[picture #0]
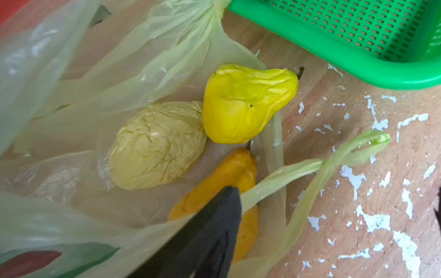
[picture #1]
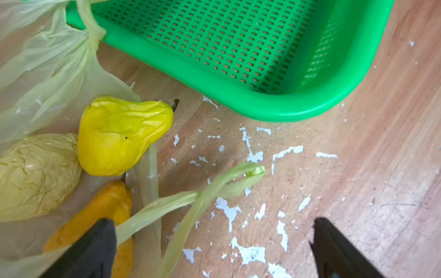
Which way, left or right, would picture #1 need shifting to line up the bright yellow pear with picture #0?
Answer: Right
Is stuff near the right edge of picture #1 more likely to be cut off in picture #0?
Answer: Yes
